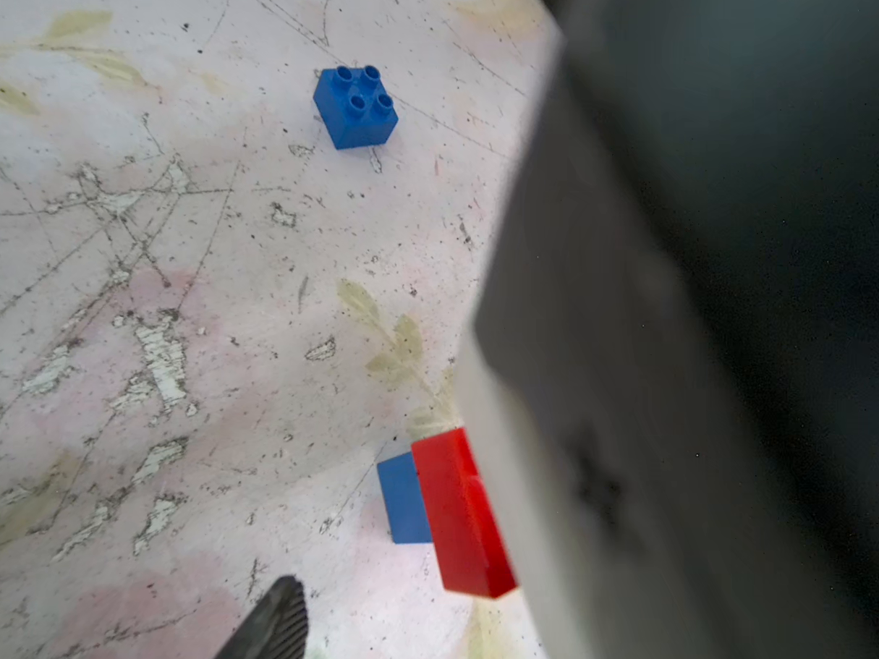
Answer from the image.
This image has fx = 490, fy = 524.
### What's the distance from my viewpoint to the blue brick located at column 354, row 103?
About 245 mm.

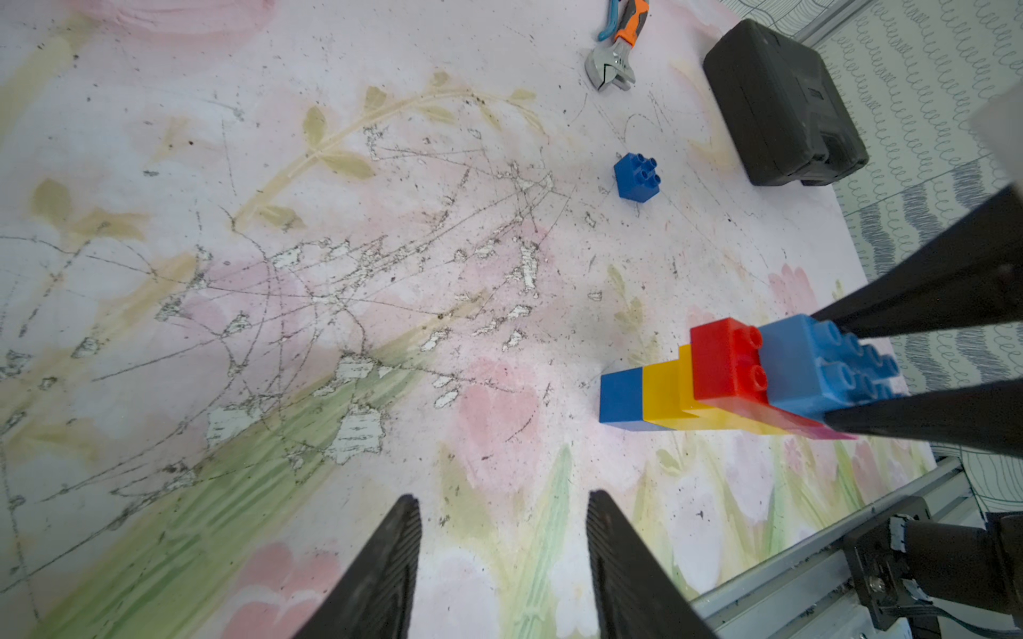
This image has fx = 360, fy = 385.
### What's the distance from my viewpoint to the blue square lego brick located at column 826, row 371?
About 134 mm.

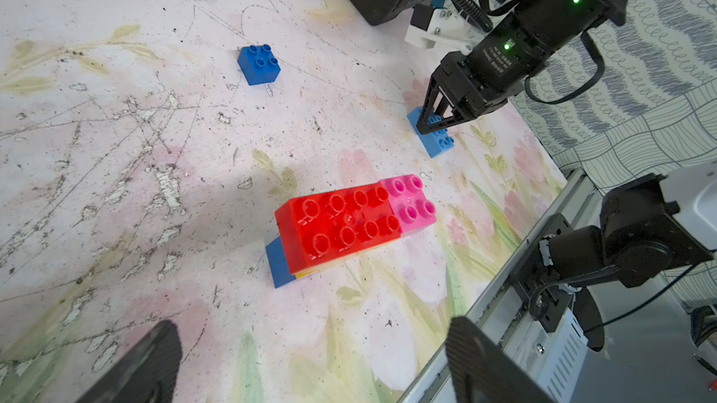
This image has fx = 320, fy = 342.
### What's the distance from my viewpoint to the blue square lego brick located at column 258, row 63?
About 315 mm.

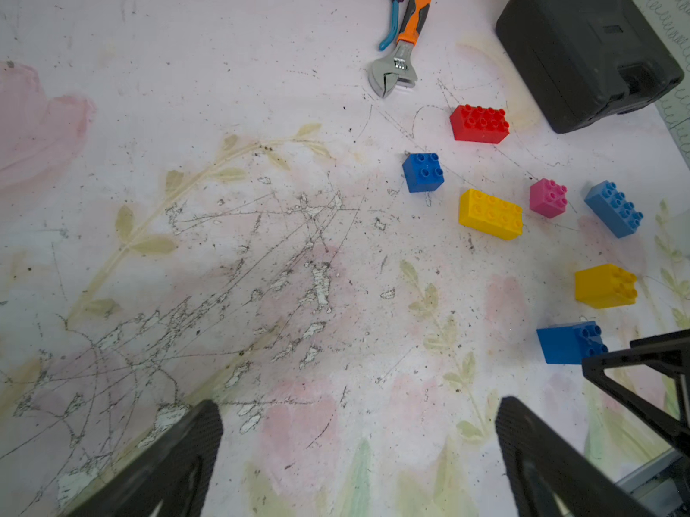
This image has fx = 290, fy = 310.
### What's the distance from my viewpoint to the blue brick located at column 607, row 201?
About 362 mm.

